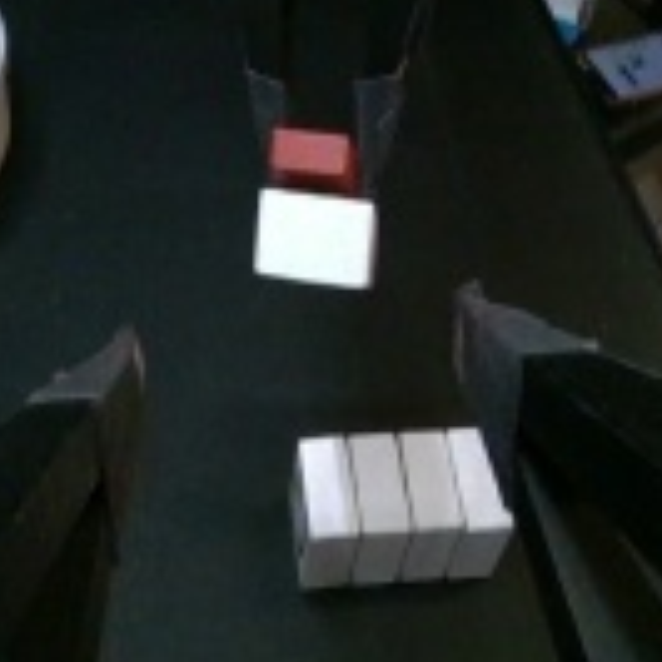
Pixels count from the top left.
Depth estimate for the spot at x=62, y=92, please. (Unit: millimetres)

481

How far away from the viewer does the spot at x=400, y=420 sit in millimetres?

403

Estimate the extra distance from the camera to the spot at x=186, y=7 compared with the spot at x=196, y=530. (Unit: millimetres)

194

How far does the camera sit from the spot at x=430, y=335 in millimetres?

434

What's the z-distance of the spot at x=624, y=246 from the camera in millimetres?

498

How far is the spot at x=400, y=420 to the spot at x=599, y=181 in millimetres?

218

